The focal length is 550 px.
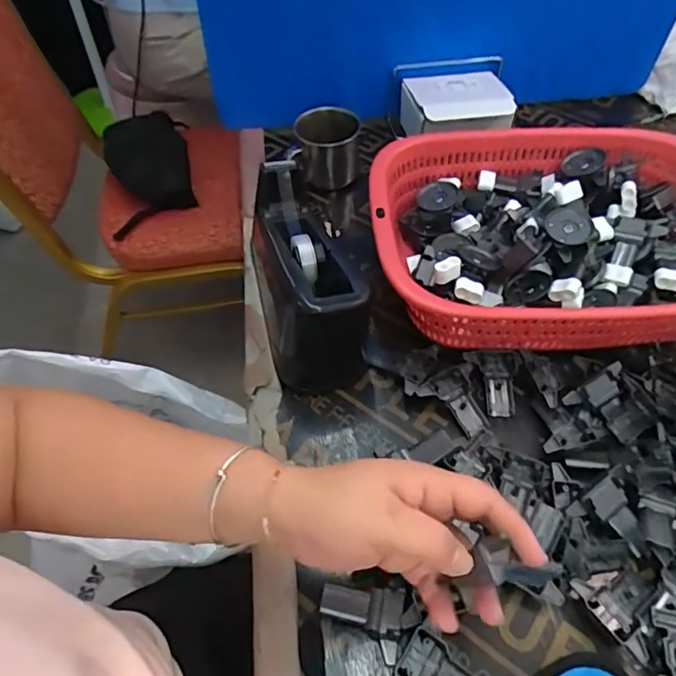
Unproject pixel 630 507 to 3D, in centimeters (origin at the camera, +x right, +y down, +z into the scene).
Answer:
(21.8, 12.7, 41.1)

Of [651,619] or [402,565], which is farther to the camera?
[651,619]

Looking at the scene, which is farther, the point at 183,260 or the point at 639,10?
the point at 183,260

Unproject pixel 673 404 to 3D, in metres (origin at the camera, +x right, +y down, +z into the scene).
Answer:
(0.268, 0.053, 0.441)

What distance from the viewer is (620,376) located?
463 millimetres

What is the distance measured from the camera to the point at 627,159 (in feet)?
1.840

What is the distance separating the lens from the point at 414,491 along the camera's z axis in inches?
11.28

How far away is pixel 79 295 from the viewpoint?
1697mm

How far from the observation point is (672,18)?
2.303 ft

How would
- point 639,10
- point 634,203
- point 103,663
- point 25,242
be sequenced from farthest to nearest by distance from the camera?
point 25,242
point 639,10
point 634,203
point 103,663

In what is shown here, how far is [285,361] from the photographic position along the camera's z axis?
0.506 metres

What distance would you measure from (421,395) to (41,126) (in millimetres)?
927

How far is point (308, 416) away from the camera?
48.0cm

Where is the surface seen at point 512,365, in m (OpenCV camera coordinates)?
(0.155, 0.024, 0.487)

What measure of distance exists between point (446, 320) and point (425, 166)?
0.197 metres

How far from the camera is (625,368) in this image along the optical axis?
1.577 feet

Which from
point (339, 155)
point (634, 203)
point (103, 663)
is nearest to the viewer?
point (103, 663)

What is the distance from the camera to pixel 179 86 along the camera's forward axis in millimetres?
1272

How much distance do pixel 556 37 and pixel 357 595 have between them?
0.676 m

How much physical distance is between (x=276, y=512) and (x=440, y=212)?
1.209 feet

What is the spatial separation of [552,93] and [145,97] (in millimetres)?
1034

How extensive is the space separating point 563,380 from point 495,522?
23.6cm
